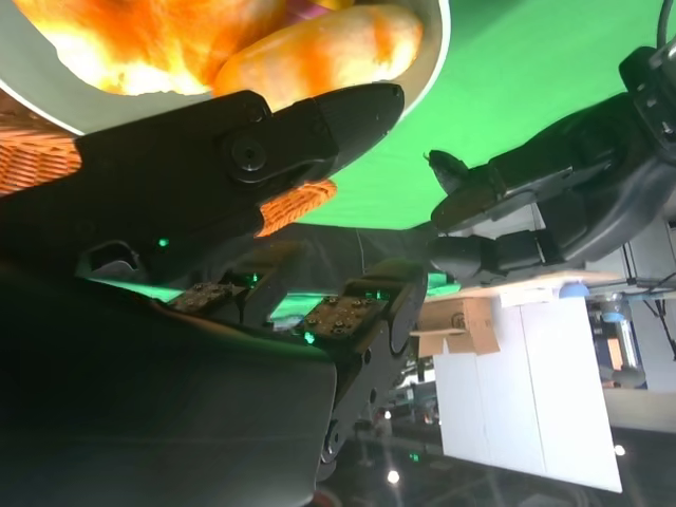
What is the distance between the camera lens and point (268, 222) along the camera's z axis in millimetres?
471

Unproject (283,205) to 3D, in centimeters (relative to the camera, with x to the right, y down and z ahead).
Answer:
(-6.3, -5.0, 43.9)

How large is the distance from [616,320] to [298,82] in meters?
2.95

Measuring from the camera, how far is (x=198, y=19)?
0.17 m

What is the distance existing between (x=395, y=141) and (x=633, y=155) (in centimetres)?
29.5

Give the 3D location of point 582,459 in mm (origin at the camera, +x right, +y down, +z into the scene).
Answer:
(1318, 1145, 2237)

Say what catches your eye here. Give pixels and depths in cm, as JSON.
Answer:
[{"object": "bread", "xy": [317, 48], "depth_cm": 16.0}]

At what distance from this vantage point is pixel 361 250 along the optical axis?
118.7 centimetres

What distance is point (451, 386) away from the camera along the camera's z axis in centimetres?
296.1

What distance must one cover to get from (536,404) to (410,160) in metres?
2.43

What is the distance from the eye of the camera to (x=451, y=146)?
50.6 cm

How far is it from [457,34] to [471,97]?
3.88 inches

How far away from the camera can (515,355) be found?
8.379 ft

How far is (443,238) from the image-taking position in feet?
0.82

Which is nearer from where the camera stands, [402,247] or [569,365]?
[402,247]

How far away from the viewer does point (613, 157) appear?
21.3cm

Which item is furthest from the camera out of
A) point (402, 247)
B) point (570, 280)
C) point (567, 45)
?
point (570, 280)

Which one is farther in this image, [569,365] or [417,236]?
[569,365]
